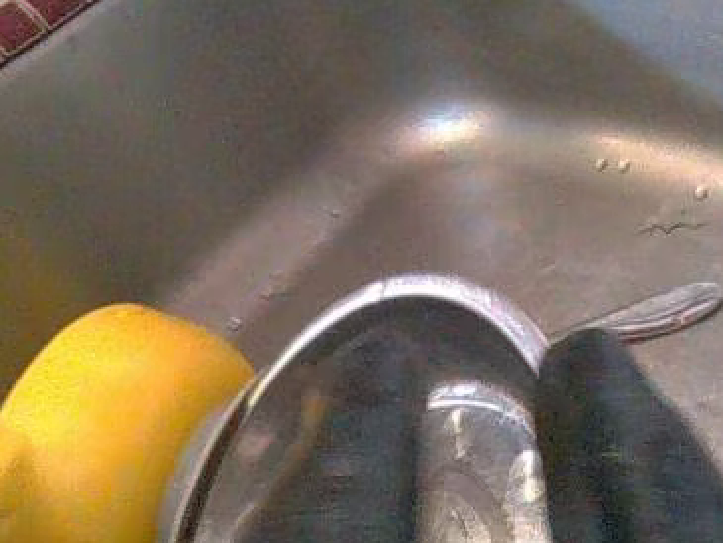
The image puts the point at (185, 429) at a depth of 24 centimeters.
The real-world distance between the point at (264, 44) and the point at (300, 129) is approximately 4 centimeters.
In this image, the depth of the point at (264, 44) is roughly 36 centimeters.
